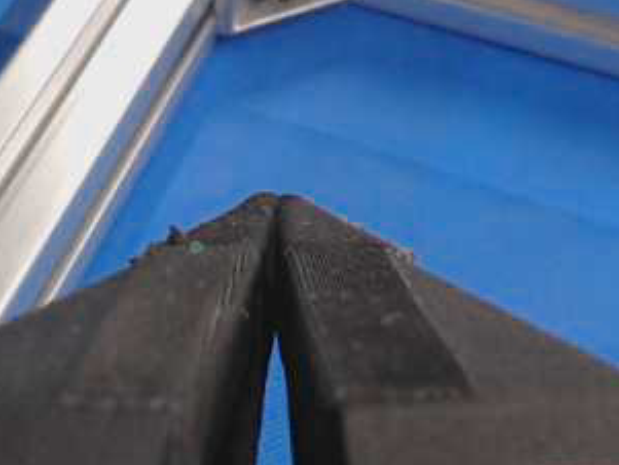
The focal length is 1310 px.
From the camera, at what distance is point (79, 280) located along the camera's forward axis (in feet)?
0.90

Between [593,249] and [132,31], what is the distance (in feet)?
0.38

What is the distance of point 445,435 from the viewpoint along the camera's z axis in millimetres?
77

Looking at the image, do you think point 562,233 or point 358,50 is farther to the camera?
point 358,50

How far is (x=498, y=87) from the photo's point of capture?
32.6cm

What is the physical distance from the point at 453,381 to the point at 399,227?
0.690 feet

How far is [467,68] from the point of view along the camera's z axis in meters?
0.33

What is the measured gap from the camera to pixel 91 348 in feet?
0.30

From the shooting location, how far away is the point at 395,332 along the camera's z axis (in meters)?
0.10

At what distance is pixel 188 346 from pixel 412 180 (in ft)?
0.70

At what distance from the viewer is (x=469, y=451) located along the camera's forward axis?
76mm

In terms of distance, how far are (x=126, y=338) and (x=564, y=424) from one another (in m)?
0.03

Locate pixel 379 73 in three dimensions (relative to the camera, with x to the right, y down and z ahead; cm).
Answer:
(1.7, -4.0, 32.5)

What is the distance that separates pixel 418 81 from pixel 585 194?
0.164ft

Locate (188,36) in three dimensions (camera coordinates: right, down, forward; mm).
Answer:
(-29, -46, 308)

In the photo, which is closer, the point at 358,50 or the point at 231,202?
the point at 231,202

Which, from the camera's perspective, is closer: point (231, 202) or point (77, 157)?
point (77, 157)

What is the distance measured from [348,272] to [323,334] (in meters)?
0.02

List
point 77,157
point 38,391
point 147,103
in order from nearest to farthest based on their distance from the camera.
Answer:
point 38,391
point 77,157
point 147,103

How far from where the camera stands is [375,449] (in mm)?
76

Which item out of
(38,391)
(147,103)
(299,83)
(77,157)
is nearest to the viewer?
(38,391)

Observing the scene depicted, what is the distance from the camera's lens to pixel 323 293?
0.360 feet

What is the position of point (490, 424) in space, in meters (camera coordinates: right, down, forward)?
(0.011, 0.011, 0.078)
